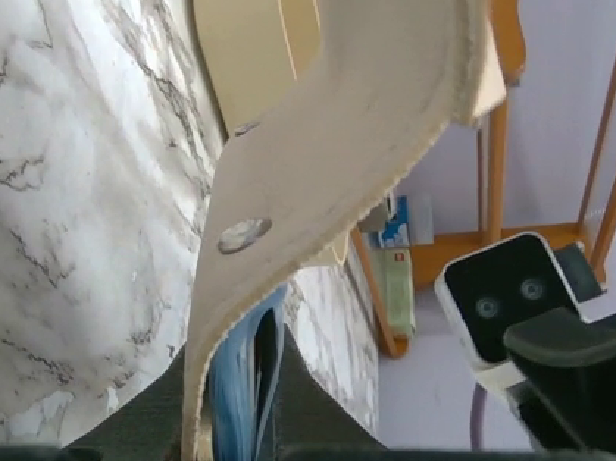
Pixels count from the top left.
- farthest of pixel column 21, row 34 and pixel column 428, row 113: pixel column 21, row 34
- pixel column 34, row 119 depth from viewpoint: 6.7 inches
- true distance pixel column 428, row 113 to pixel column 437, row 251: 35.9 inches
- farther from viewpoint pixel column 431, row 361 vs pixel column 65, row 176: pixel column 431, row 361
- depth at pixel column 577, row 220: 37.1 inches
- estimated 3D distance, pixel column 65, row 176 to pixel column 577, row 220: 34.9 inches
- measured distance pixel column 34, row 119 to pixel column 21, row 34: 0.9 inches
